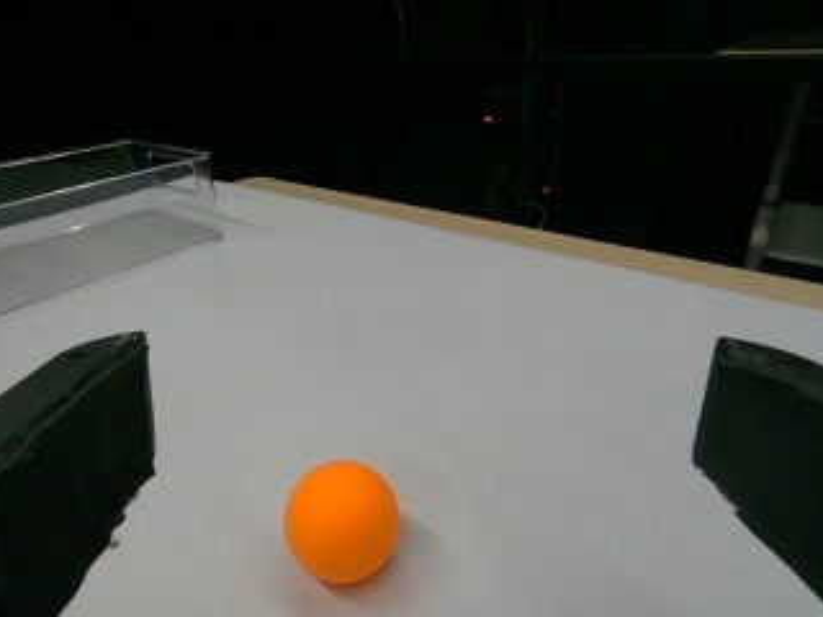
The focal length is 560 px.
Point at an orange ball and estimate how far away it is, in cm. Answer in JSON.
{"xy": [343, 523], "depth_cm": 17.7}
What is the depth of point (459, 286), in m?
0.401
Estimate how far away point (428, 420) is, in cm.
27.1
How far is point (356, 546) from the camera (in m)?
0.176
